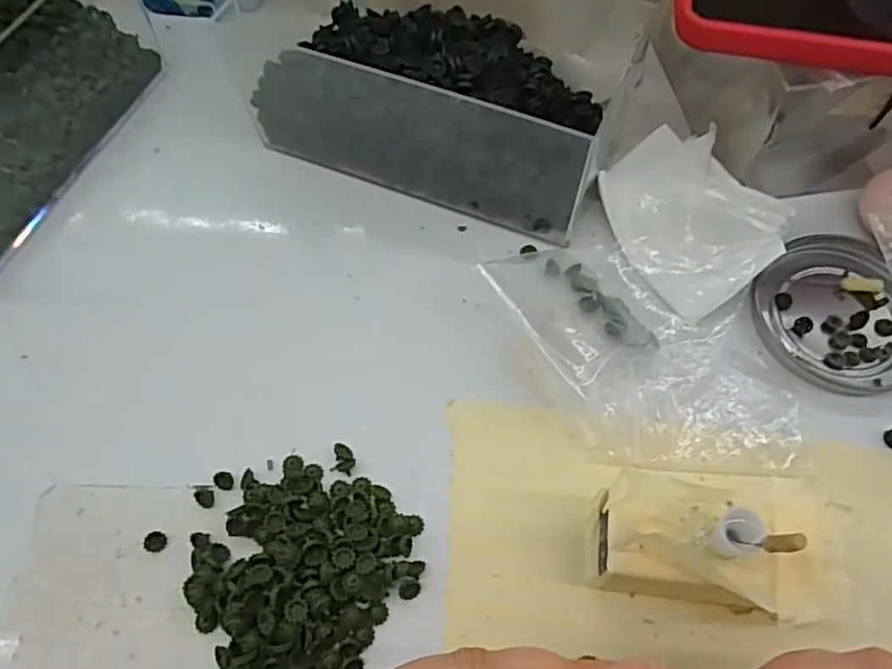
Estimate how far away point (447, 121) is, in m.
0.29
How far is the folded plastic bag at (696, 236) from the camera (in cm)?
29.9
